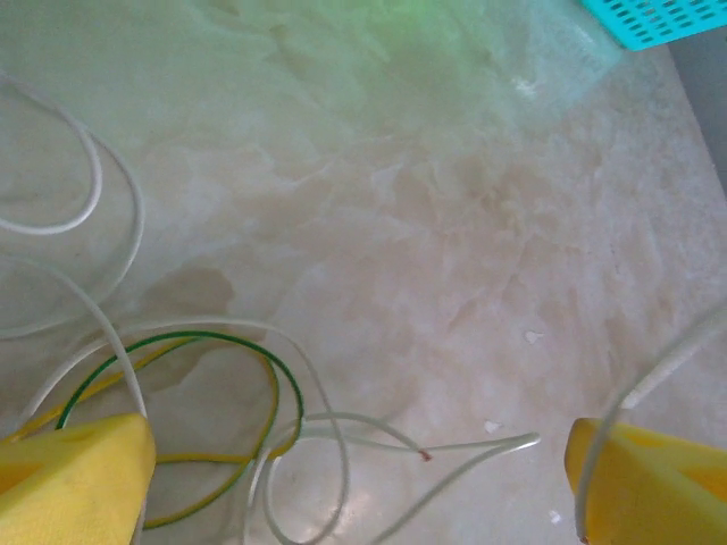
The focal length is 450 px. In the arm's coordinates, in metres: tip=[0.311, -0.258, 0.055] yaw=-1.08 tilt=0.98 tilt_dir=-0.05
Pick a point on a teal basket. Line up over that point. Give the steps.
Teal basket: pixel (642, 23)
Going straight down, the gripper lands at: (270, 436)
Gap right in the picture ≈ 0.277 m
Gap up in the picture ≈ 0.307 m
Picture right, in the arm's axes = (cos(yaw), sin(yaw)) = (cos(-1.08), sin(-1.08)) = (0.471, -0.882)
Picture up, in the arm's axes = (-sin(yaw), cos(yaw)) = (0.882, 0.471)
Move = gap right × picture right + gap up × picture up = 0.277 × (0.471, -0.882) + 0.307 × (0.882, 0.471) = (0.401, -0.100) m
New position = tip + move = (0.311, -0.258) + (0.401, -0.100) = (0.712, -0.358) m
Length of the move = √(0.401² + (-0.100)²) = 0.413 m
Lined up to begin with (within 0.02 m)? 0.413 ≥ 0.02, so no
